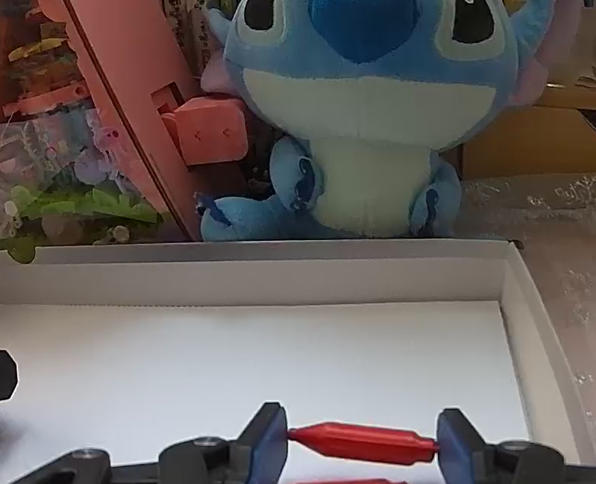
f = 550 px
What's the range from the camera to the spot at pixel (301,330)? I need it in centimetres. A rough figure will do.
The camera is 25 centimetres from the spot at pixel (301,330).
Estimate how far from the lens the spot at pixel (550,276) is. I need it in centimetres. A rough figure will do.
27 centimetres.
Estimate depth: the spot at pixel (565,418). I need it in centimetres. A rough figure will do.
Roughly 15 centimetres from the viewpoint.
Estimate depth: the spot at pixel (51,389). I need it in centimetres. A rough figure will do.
Maybe 22 centimetres.
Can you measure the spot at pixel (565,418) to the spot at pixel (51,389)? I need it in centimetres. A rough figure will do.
Straight line: 21 centimetres.
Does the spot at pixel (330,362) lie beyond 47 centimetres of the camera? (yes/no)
no
